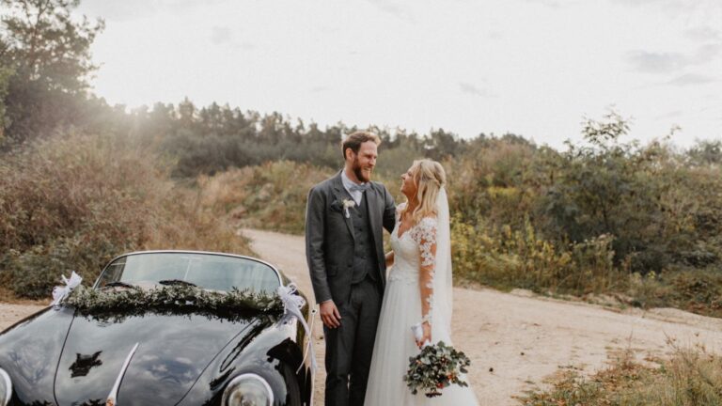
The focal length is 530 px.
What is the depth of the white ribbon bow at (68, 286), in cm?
392.1
